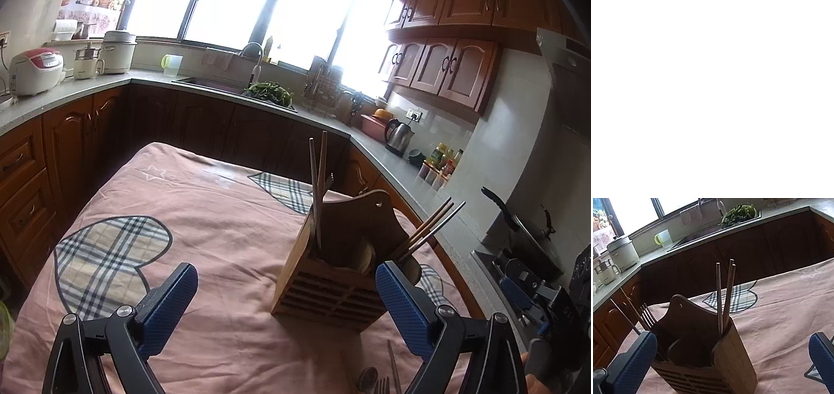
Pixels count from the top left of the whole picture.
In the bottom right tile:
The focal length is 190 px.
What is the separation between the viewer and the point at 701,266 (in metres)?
1.497

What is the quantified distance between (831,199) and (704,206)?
1.172 metres

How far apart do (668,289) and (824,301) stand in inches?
57.33

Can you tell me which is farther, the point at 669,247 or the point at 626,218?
the point at 626,218

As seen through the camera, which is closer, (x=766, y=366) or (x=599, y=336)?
(x=766, y=366)

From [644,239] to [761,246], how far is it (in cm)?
148.0

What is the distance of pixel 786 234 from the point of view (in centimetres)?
121.4

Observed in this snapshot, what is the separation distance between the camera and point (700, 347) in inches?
10.96

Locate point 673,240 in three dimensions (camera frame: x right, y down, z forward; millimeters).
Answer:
(-443, -594, 2015)

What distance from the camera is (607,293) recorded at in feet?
4.048

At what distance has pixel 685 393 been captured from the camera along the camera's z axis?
321mm

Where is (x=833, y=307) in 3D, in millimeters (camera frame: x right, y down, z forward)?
(255, 30, 359)

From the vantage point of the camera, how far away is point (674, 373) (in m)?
0.278

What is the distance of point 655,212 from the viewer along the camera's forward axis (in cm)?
211.9

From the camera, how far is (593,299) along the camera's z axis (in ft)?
4.172

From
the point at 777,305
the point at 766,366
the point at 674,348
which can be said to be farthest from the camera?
the point at 777,305

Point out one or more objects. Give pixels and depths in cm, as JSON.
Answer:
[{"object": "wooden utensil holder", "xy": [718, 364], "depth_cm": 21.9}, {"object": "fork", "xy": [647, 317], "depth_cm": 31.8}]

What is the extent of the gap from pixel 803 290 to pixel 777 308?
0.090m
